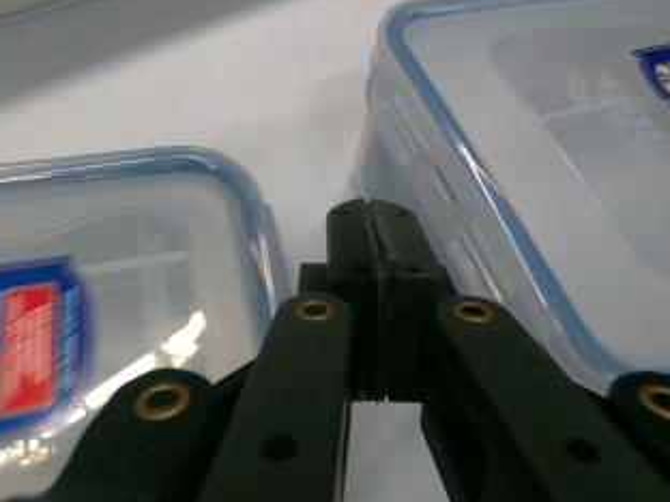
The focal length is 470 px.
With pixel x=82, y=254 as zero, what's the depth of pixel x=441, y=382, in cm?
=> about -8.0 centimetres
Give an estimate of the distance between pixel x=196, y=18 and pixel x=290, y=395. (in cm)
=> about 21.5 centimetres
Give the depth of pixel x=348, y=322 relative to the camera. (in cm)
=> about 7.6 centimetres
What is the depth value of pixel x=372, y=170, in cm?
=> about 19.2 centimetres
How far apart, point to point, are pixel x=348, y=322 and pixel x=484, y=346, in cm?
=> about 2.1 centimetres
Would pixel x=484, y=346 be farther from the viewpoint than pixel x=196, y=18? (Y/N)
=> N
